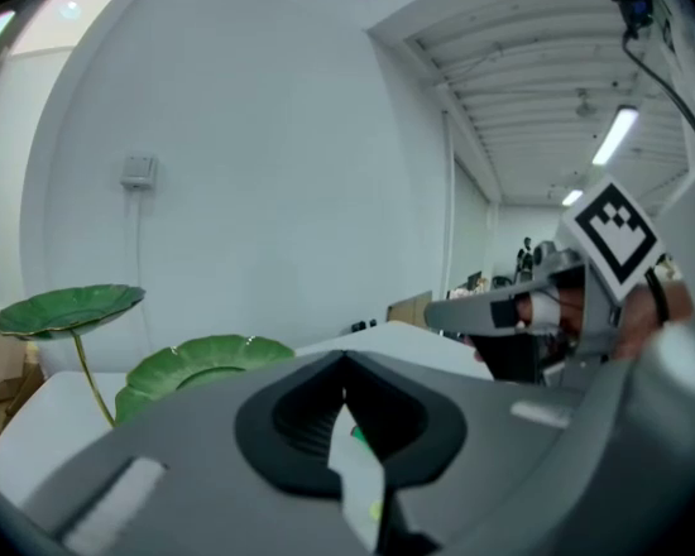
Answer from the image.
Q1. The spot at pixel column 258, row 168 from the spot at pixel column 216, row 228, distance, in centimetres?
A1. 22.8 centimetres.

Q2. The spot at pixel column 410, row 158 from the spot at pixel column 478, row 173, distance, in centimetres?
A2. 284.6 centimetres.

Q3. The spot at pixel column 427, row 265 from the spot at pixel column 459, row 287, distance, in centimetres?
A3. 193.6 centimetres.

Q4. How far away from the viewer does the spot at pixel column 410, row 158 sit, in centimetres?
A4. 107.0 centimetres.

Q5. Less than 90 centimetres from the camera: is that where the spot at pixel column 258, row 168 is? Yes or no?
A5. Yes.

